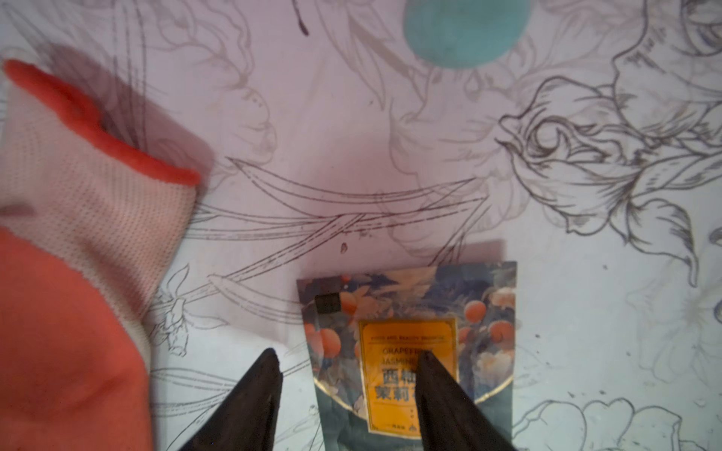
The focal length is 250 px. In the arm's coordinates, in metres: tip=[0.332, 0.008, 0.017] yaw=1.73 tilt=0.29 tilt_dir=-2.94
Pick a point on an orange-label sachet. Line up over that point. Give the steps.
Orange-label sachet: pixel (410, 305)
Where the gripper would land: (349, 354)
Gap right in the image ≈ 0.024 m
Gap up in the image ≈ 0.021 m
Image right, in the arm's axes = (cos(yaw), sin(yaw)) = (cos(1.73), sin(1.73)) = (-0.159, 0.987)
Image up, in the arm's axes = (-sin(yaw), cos(yaw)) = (-0.987, -0.159)
Move = gap right × image right + gap up × image up = 0.024 × (-0.159, 0.987) + 0.021 × (-0.987, -0.159) = (-0.025, 0.020) m
New position = tip + move = (0.332, 0.008) + (-0.025, 0.020) = (0.307, 0.028) m
Distance to move = √((-0.025)² + 0.020²) = 0.032 m
Lined up to begin with (within 0.02 m)? 0.032 ≥ 0.02, so no
